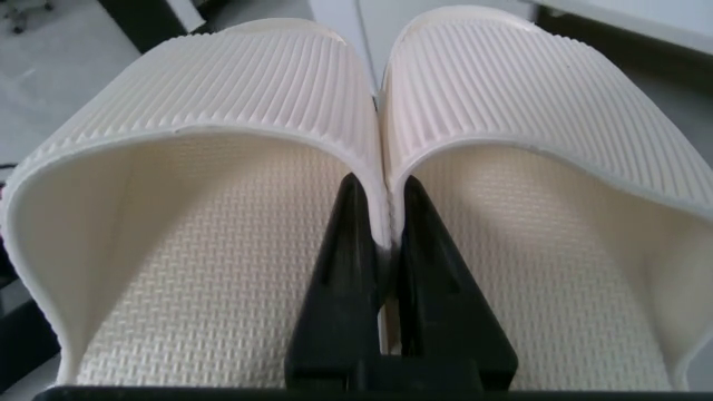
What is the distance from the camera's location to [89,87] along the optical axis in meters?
1.970

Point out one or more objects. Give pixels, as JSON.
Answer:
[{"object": "cream slippers", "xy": [223, 123]}]
